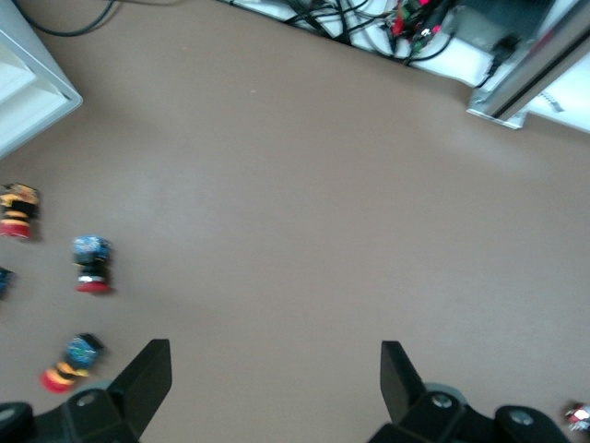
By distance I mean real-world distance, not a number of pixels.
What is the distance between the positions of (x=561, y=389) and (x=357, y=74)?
53.2cm

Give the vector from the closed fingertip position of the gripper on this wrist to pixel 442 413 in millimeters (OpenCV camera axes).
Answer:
(50, -11, -67)

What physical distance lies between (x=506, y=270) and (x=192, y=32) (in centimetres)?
60.8

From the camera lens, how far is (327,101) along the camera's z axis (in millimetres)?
553

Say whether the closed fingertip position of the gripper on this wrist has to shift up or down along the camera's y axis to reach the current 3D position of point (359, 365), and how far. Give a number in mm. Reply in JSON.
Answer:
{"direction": "down", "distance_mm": 129}

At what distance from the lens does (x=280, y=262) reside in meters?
0.514

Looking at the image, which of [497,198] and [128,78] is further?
[128,78]

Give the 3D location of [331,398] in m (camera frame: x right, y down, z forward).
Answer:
(0.045, 0.234, 0.482)

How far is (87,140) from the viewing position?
1.823ft

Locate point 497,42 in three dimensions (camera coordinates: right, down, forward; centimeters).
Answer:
(30.1, -27.6, 53.5)

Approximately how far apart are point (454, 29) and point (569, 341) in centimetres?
48.8

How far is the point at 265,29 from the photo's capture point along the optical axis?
0.577 metres

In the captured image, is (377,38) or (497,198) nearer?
(497,198)

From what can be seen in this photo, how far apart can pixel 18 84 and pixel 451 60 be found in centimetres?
63.4

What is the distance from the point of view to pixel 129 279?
51.7 centimetres

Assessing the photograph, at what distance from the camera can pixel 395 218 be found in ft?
1.705

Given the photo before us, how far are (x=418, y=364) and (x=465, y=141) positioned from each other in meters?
0.330

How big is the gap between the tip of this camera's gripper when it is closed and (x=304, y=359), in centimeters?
34.9

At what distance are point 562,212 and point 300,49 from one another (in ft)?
1.529

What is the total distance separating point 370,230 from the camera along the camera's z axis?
518mm

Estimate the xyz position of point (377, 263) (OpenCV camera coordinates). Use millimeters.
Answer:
(114, 54, 510)

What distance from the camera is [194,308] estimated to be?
0.507 m

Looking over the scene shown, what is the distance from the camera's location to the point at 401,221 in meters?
0.519

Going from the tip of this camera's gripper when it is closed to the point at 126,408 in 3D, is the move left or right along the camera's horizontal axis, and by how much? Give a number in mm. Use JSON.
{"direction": "left", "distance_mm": 45}

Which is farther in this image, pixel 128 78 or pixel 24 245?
pixel 128 78
